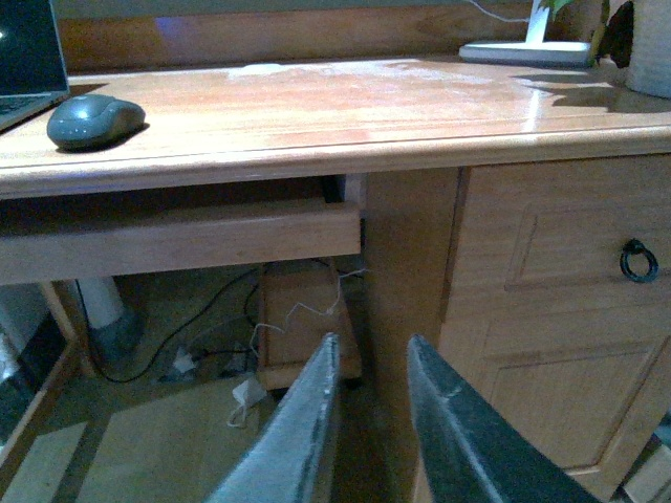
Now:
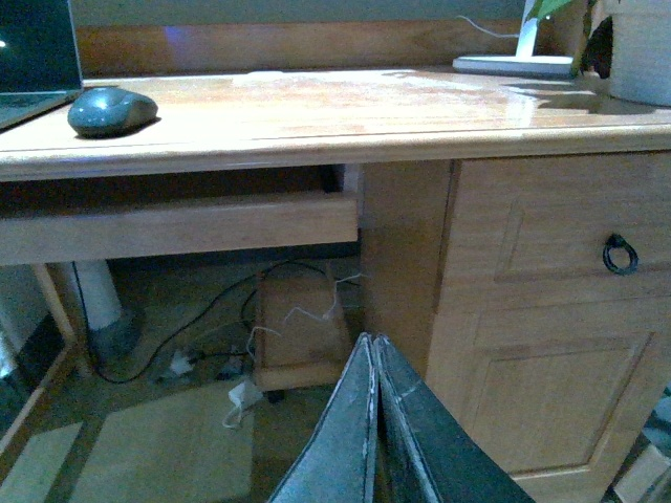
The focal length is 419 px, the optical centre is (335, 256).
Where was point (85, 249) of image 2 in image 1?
[73, 268]
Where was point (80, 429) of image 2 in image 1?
[84, 429]
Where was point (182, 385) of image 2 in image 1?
[186, 383]
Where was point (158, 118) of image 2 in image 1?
[146, 125]
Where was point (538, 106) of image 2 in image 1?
[552, 103]
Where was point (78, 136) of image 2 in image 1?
[59, 150]
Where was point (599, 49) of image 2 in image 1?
[617, 37]
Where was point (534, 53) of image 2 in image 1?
[545, 39]
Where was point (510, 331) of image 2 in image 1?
[520, 339]
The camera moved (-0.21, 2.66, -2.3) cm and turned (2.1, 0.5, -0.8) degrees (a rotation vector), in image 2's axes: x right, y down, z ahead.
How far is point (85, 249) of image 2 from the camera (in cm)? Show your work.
In image 1: (73, 268)
Lens distortion: small
Corrected for the turn = (73, 268) rotated by (-2.1, -0.5, 0.8) degrees = (67, 280)
Parallax in y = 280 - 249 = 31 px
Pixels from centre = 280 - 256 = 24 px
Depth = (focal length * move down - pixels from centre * move ahead) / parallax = (419 * 2.66 - 24 * (-2.3)) / 31 = (1114.54 - (-55.2)) / 31 = 1169.74 / 31 = 37.7 cm
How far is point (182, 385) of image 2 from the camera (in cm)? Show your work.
In image 1: (186, 383)
Lens distortion: small
Corrected for the turn = (186, 383) rotated by (-2.1, -0.5, 0.8) degrees = (178, 398)
Parallax in y = 398 - 385 = 13 px
Pixels from centre = 398 - 256 = 142 px
Depth = (focal length * move down - pixels from centre * move ahead) / parallax = (419 * 2.66 - 142 * (-2.3)) / 13 = (1114.54 - (-326.6)) / 13 = 1441.14 / 13 = 110.9 cm
